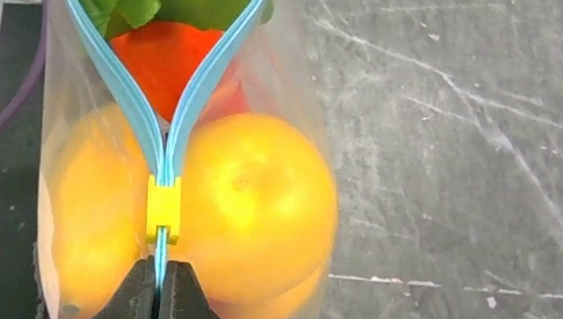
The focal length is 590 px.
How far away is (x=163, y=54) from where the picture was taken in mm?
169

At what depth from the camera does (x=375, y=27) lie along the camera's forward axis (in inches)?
19.12

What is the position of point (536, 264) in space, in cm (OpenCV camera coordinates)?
(18.2, 7.7, 45.4)

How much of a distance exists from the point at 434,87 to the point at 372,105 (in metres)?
0.051

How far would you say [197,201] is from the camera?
0.686 ft

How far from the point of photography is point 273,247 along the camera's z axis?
21.5 centimetres

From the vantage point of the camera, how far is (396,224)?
44.7cm

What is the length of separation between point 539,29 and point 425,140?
5.24 inches

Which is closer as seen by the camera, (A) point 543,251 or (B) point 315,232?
(B) point 315,232

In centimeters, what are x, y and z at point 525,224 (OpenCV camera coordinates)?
(17.6, 4.9, 46.1)

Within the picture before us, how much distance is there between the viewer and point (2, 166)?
1.342ft

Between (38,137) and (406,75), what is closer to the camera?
(38,137)

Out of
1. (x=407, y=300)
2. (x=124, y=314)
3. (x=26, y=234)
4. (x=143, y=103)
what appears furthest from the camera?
(x=407, y=300)

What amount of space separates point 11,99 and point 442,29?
1.092 ft

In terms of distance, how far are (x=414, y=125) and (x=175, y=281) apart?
372mm

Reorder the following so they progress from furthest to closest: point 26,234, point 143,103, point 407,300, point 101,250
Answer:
1. point 407,300
2. point 26,234
3. point 101,250
4. point 143,103

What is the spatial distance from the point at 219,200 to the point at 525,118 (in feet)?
1.130

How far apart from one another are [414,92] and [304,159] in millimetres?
267

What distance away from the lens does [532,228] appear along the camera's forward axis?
46.1cm

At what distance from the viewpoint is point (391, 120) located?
46.7cm

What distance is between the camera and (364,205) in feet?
1.465

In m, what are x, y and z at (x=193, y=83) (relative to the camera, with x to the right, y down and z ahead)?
(-0.023, -0.019, 0.148)

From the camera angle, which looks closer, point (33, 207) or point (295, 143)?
point (295, 143)
